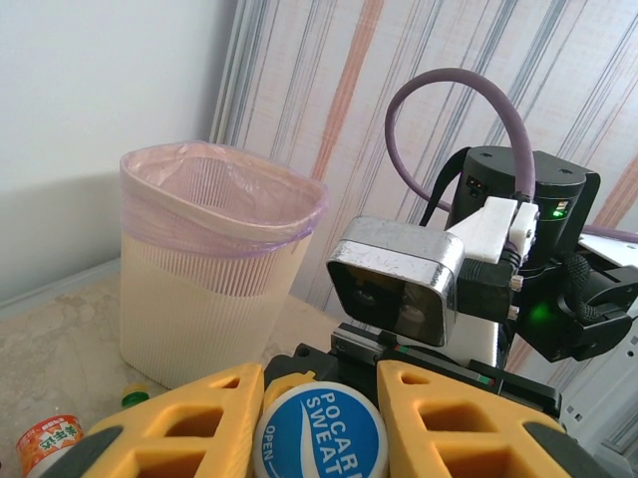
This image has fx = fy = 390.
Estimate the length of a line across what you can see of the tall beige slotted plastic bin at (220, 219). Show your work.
Real size ~ 22.7 cm
Edges: (122, 264), (298, 265)
Size in the image = sqrt((298 - 122)**2 + (265 - 264)**2) = 176 px
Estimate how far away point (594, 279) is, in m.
0.231
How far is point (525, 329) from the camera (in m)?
0.244
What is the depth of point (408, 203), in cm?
78.6
